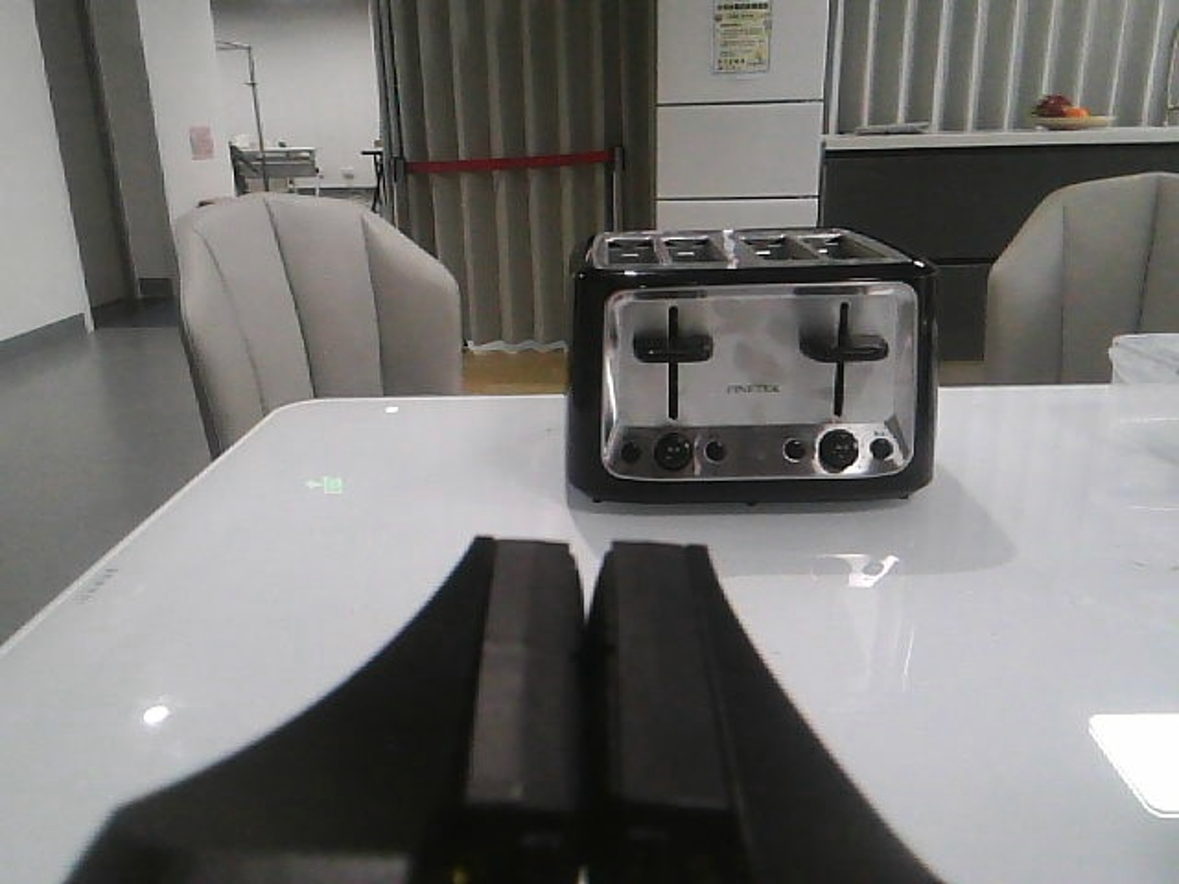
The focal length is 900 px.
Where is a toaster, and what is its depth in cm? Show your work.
Pixel: (756, 363)
Edges: (570, 365), (934, 365)
Apparent size = 934 − 570 = 364 px
Real size ≈ 25.1 cm
Distance from the camera = focal length × real size ÷ apparent size = 900 × 25.1 ÷ 364 = 62.1 cm
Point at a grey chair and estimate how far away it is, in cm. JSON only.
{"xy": [312, 312], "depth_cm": 162.0}
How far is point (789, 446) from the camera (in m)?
0.634
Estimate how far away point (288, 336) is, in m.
1.587
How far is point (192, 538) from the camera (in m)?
0.634
